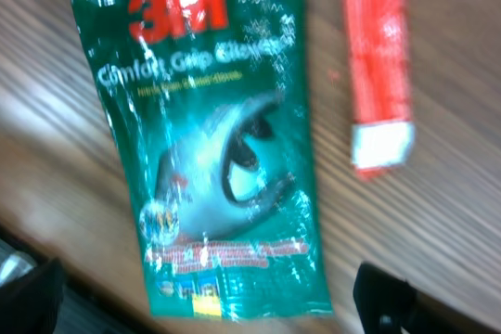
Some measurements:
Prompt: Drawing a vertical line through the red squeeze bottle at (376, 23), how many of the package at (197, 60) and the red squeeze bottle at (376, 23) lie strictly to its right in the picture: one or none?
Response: none

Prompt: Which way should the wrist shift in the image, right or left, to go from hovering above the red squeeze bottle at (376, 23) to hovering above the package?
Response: left

